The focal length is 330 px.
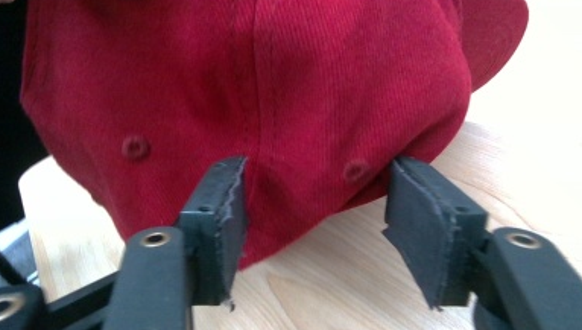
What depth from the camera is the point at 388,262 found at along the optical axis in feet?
0.642

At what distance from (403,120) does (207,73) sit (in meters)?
0.058

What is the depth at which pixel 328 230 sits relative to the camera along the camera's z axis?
22.3cm

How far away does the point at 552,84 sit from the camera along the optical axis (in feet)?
0.891

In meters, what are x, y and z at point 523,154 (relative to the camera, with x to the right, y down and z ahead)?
(0.160, -0.007, 0.227)

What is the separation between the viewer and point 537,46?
1.036 feet

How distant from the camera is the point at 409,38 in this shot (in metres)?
0.092

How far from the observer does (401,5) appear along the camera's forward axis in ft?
0.296

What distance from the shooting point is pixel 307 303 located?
19.0 cm

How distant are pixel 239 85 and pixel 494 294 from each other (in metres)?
0.079

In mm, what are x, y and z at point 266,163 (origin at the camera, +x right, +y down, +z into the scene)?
(-8, -1, 109)

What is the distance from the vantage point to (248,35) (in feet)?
0.291

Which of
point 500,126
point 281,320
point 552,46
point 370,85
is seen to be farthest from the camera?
point 552,46

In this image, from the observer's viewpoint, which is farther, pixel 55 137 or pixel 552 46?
pixel 552 46

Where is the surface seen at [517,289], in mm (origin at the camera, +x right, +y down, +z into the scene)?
(38, 21, 55)

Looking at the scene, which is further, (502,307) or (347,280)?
(347,280)

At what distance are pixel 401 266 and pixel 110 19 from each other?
0.598 feet

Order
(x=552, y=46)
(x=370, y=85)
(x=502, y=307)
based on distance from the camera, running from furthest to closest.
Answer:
(x=552, y=46), (x=370, y=85), (x=502, y=307)

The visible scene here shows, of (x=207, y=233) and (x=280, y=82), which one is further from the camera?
(x=280, y=82)

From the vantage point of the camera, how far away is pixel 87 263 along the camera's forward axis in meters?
0.258

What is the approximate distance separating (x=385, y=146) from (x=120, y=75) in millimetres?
81

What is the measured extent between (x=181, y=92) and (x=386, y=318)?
151 mm

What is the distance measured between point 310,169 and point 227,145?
3.1 centimetres
